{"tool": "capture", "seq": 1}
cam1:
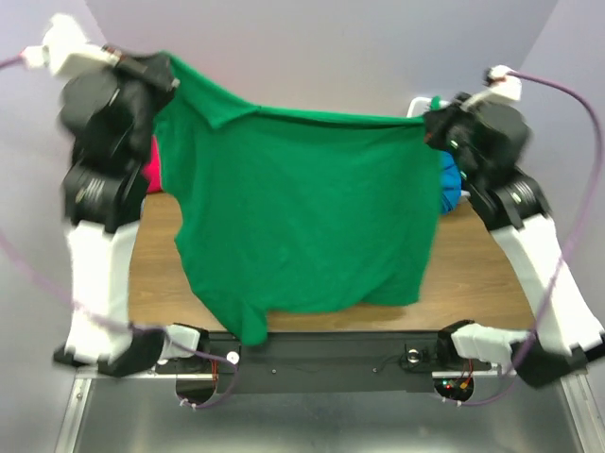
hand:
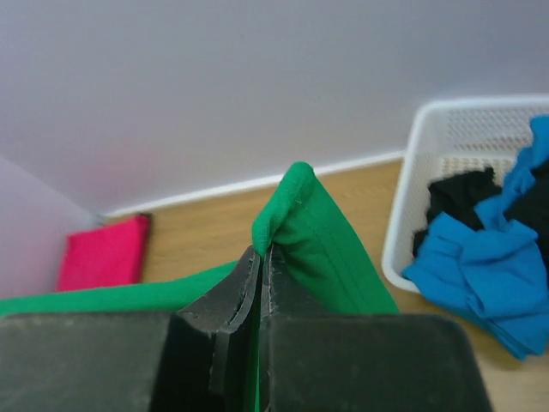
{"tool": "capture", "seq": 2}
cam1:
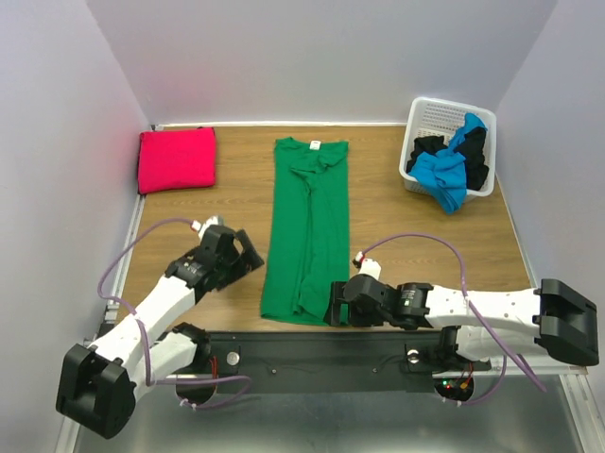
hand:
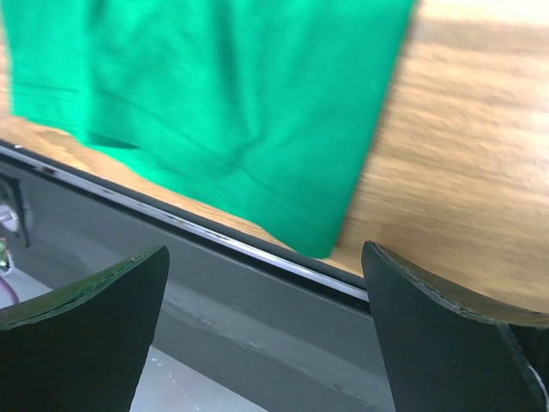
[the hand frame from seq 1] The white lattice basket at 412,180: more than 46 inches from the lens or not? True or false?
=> False.
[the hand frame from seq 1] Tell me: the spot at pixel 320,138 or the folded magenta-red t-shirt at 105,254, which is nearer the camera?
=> The spot at pixel 320,138.
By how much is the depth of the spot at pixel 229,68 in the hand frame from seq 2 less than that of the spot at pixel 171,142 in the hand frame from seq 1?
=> 21.9 inches.
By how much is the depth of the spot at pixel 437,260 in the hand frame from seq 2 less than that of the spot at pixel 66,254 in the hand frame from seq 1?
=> 28.4 inches.
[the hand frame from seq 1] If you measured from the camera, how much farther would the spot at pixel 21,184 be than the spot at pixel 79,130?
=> 4.6 inches.
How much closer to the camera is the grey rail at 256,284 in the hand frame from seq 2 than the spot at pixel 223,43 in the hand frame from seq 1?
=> 12.6 inches.
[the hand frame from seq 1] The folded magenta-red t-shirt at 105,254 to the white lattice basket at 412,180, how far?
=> 27.6 inches.
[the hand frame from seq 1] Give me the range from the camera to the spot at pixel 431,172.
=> 24.1 inches.
